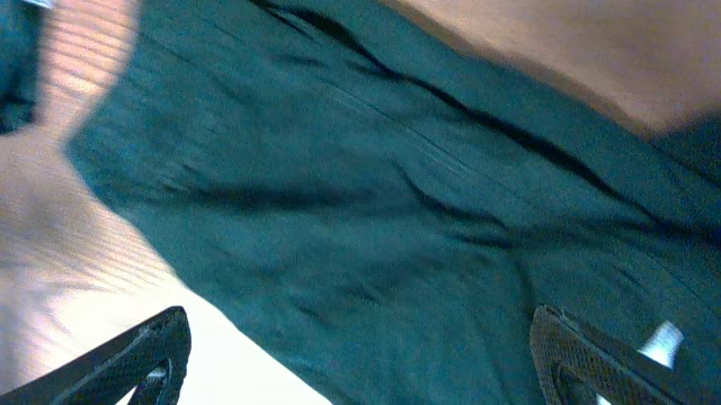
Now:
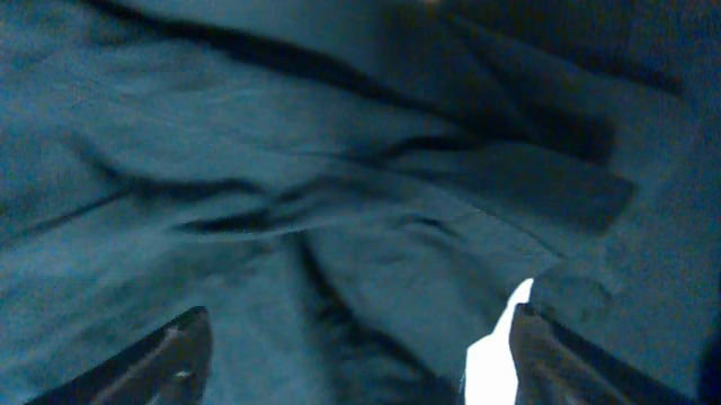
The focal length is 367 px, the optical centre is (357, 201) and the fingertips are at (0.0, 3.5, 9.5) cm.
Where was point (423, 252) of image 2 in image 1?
[615, 295]
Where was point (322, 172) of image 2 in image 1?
[551, 223]
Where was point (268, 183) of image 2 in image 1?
[515, 225]
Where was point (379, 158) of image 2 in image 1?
[599, 228]
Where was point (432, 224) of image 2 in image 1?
[628, 276]
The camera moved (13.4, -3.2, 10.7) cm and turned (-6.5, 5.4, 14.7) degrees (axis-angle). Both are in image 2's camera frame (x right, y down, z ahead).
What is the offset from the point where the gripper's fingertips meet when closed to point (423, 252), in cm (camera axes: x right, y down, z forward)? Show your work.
Match in image 1: (615, 295)
Lens distortion: small
Corrected for the turn = (615, 295) rotated by (6.5, -5.4, -14.7) degrees = (573, 189)
Disparity in x = 573 − 423 = 150 px
Pixels from centre = 573 − 357 = 216 px
Depth = (focal length × move right − pixels from centre × move ahead) / disparity = (367 × 13.4 − 216 × 10.7) / 150 = (4917.8 − 2311.2) / 150 = 2606.6 / 150 = 17.4 cm
Right of the camera = (x − centre x) × depth / focal length = (423 − 357) × 17.4 / 367 = 3.1 cm
Down from the camera = (y − centre y) × depth / focal length = (252 − 201) × 17.4 / 367 = 2.4 cm
From the fingertips = (right, down, depth) − fingertips = (3.1, 2.4, 17.4) − (0.0, 3.5, 9.5) = (3.1, -1.1, 7.9) cm
Would closing now pinch that exact spot? no
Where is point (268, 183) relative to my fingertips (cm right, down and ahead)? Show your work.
Match in image 1: (515, 225)
Lens distortion: small
Corrected for the turn = (515, 225) rotated by (6.5, -5.4, -14.7) degrees = (472, 148)
Disparity in x = 472 − 268 = 204 px
Pixels from centre = 472 − 357 = 115 px
Depth = (focal length × move right − pixels from centre × move ahead) / disparity = (367 × 13.4 − 115 × 10.7) / 204 = (4917.8 − 1230.5) / 204 = 3687.3 / 204 = 18.1 cm
Right of the camera = (x − centre x) × depth / focal length = (268 − 357) × 18.1 / 367 = -4.4 cm
Down from the camera = (y − centre y) × depth / focal length = (183 − 201) × 18.1 / 367 = -0.9 cm
From the fingertips = (right, down, depth) − fingertips = (-4.4, -0.9, 18.1) − (0.0, 3.5, 9.5) = (-4.4, -4.4, 8.6) cm
Would closing now pinch that exact spot? no
